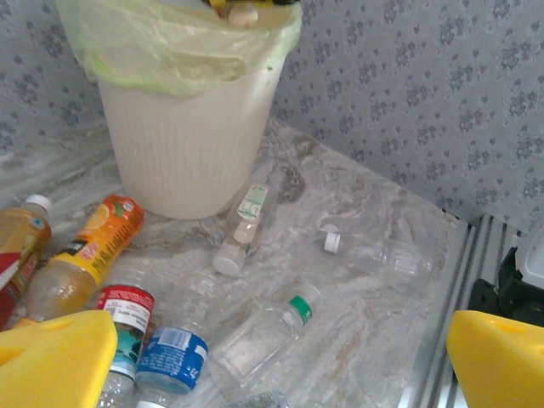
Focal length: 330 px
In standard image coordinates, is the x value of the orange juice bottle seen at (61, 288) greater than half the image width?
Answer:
no
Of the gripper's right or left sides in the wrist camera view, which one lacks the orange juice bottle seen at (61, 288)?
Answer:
right
